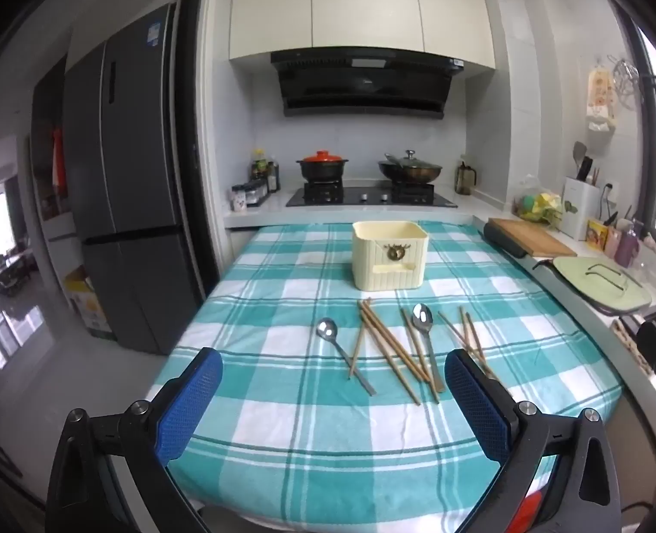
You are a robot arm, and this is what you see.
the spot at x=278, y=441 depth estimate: 11 inches
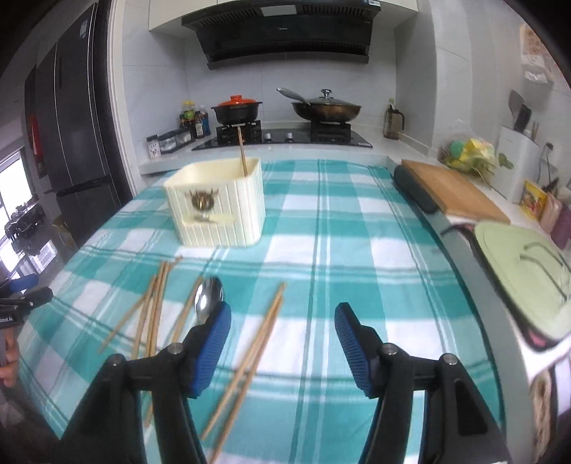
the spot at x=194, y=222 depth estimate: 14 inches
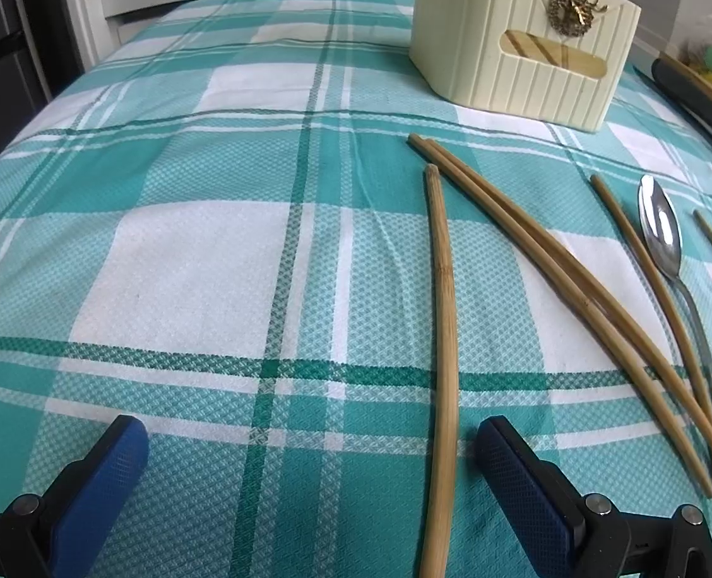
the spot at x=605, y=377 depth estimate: 5 inches
